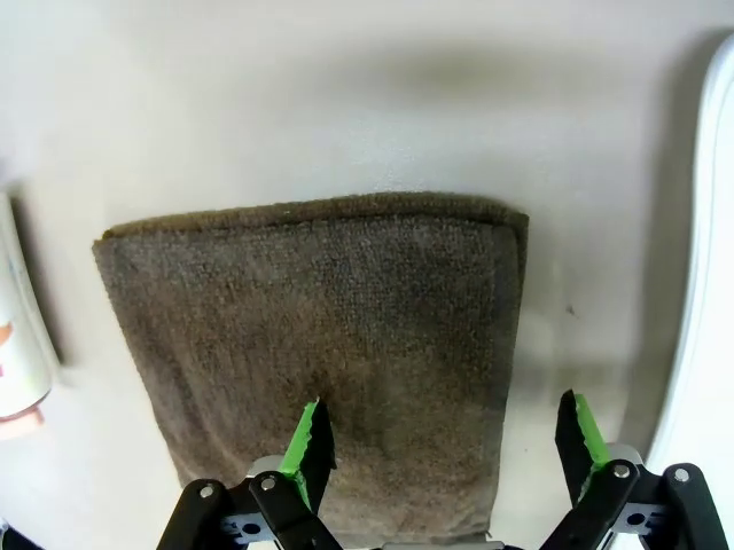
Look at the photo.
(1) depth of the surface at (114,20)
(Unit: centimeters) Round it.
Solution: 12
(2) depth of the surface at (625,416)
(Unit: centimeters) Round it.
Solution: 14
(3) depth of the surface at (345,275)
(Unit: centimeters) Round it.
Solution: 13
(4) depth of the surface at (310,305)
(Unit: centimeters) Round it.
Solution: 14
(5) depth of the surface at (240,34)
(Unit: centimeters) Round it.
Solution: 12
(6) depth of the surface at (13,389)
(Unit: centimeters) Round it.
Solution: 15
